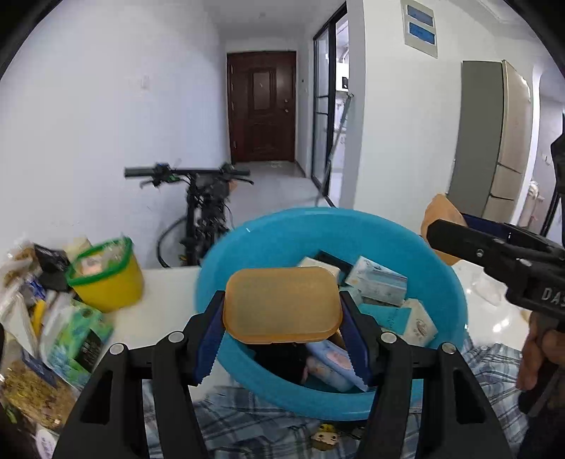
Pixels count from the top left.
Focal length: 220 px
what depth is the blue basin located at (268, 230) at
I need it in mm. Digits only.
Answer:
359
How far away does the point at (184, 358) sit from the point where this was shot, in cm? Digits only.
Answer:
7
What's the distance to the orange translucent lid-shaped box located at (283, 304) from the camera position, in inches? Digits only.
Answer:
4
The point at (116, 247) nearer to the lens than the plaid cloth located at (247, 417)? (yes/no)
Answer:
no
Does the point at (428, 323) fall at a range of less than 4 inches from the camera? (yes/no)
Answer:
no
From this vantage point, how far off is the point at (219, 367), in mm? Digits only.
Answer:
235
